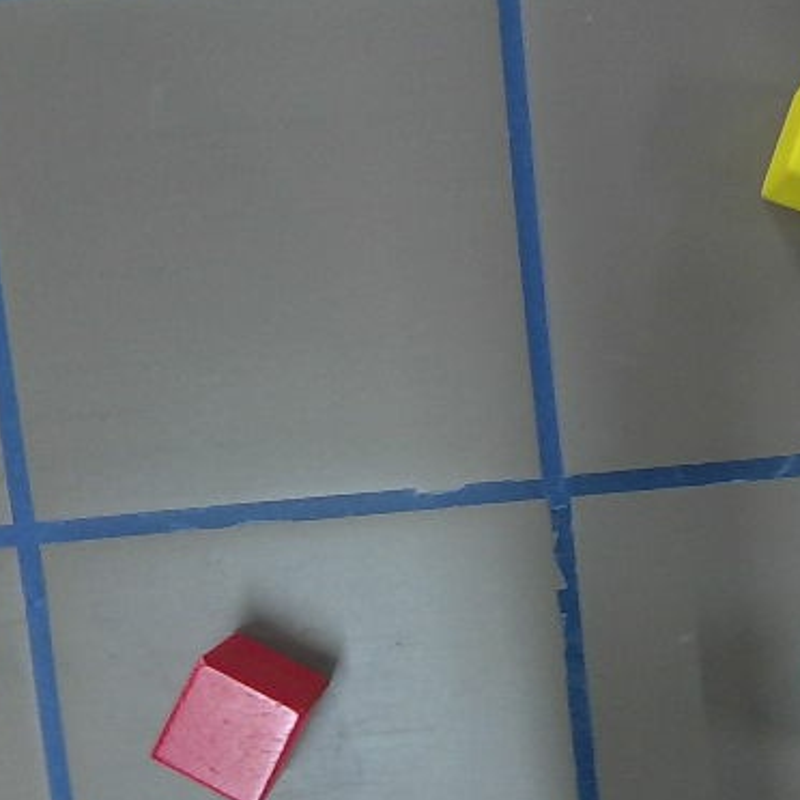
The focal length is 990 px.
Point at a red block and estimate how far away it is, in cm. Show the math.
Pixel: (231, 732)
Opposite edges: (204, 783), (273, 652)
Span in the image = sqrt((273 - 204)^2 + (783 - 652)^2) = 148 px
Physical span: about 5.9 cm
Depth = focal length * physical span / span in the image = 990 * 5.9 / 148 = 39.5 cm
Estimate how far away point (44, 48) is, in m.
0.407
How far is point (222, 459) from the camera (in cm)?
42.3
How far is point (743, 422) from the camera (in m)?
0.423
